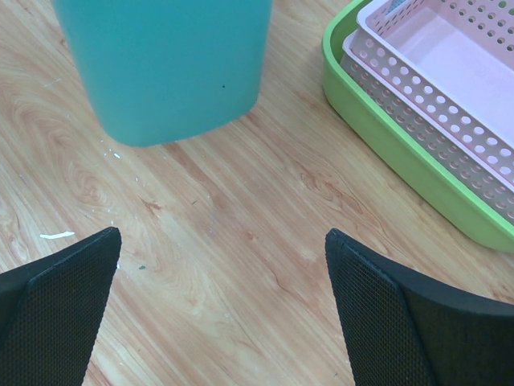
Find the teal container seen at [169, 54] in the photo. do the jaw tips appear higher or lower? lower
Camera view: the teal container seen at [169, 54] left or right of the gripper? left
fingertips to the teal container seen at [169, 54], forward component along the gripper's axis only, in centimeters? 19.9cm
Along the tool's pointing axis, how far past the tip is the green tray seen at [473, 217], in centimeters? 12.3cm
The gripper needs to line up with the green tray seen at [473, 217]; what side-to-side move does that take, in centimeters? right by 24.6cm
